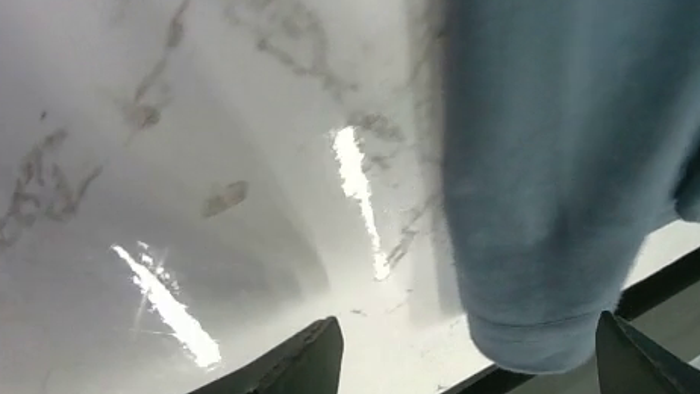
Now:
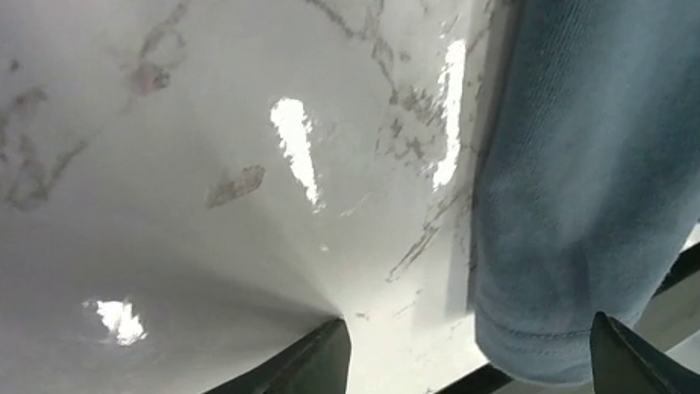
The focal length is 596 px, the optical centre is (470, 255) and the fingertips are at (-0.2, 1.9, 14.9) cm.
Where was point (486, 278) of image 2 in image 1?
[463, 275]
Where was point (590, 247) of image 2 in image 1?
[555, 243]
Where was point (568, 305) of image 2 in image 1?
[542, 297]
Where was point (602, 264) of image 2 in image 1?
[569, 258]
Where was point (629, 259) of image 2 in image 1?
[592, 253]
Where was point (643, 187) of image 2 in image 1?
[598, 186]
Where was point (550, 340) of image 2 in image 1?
[529, 330]
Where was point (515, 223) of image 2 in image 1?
[480, 224]
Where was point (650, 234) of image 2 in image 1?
[608, 229]
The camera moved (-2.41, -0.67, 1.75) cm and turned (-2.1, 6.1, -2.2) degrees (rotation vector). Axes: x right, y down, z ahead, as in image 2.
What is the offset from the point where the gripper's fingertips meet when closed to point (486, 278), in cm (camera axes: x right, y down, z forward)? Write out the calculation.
In image 1: (463, 275)
Lens distortion: small
Corrected for the turn = (463, 275) rotated by (2.1, -6.1, 2.2) degrees = (399, 252)
Disparity in x = 399 − 486 = -87 px
Pixels from centre = 399 − 470 = -71 px
Depth = (focal length × move right − pixels from centre × move ahead) / disparity = (596 × (-2.41) − (-71) × 1.75) / (-87) = (-1436.36 − (-124.25)) / (-87) = -1312.11 / (-87) = 15.1 cm
Right of the camera = (x − centre x) × depth / focal length = (486 − 470) × 15.1 / 596 = 0.4 cm
Down from the camera = (y − centre y) × depth / focal length = (278 − 255) × 15.1 / 596 = 0.6 cm
From the fingertips = (right, down, depth) − fingertips = (0.4, 0.6, 15.1) − (-0.2, 1.9, 14.9) = (0.6, -1.3, 0.2) cm
Would closing now pinch that exact spot? maybe
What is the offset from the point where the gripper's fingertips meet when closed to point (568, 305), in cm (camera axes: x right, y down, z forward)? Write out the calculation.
In image 1: (542, 297)
Lens distortion: small
Corrected for the turn = (542, 297) rotated by (2.1, -6.1, 2.2) degrees = (477, 276)
Disparity in x = 477 − 568 = -91 px
Pixels from centre = 477 − 470 = 7 px
Depth = (focal length × move right − pixels from centre × move ahead) / disparity = (596 × (-2.41) − 7 × 1.75) / (-91) = (-1436.36 − 12.25) / (-91) = -1448.61 / (-91) = 15.9 cm
Right of the camera = (x − centre x) × depth / focal length = (568 − 470) × 15.9 / 596 = 2.6 cm
Down from the camera = (y − centre y) × depth / focal length = (305 − 255) × 15.9 / 596 = 1.3 cm
From the fingertips = (right, down, depth) − fingertips = (2.6, 1.3, 15.9) − (-0.2, 1.9, 14.9) = (2.8, -0.6, 1.0) cm
Would closing now pinch that exact spot? maybe
